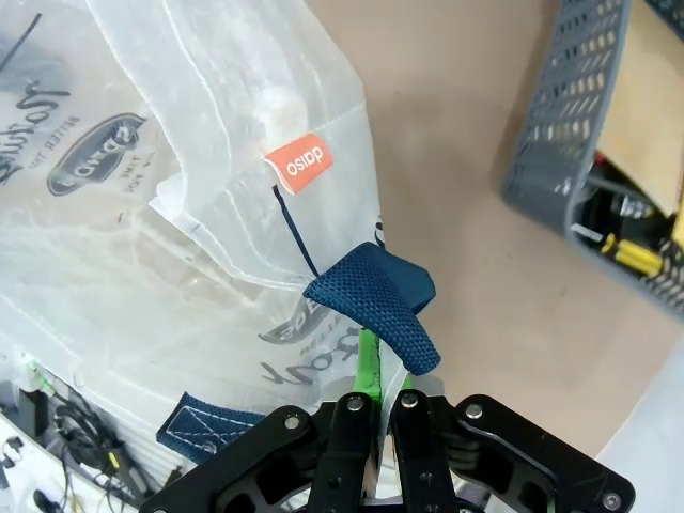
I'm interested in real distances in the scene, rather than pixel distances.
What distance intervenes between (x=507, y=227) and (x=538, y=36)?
20.8 centimetres

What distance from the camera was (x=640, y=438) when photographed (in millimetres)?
436

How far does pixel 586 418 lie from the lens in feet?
1.419

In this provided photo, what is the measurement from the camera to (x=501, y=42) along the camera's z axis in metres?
0.322

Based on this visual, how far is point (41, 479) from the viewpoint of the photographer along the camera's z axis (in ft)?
1.923

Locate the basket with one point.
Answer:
(561, 128)

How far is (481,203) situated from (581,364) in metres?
0.249

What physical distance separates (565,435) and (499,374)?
0.169 metres

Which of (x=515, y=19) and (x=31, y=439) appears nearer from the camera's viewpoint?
(x=515, y=19)

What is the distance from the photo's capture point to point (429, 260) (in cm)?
38.9

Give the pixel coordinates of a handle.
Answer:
(379, 300)

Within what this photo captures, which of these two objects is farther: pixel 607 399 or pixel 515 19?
pixel 607 399

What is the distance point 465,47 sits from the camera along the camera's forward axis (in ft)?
1.077

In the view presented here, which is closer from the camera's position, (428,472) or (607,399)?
(428,472)

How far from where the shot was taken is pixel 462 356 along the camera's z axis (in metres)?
0.415

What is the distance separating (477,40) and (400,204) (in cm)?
18.8

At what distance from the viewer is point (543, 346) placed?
40.6 centimetres

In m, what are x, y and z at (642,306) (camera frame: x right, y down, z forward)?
(0.379, 0.053, 0.384)

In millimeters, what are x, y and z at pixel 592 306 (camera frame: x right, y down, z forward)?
(293, 50, 388)
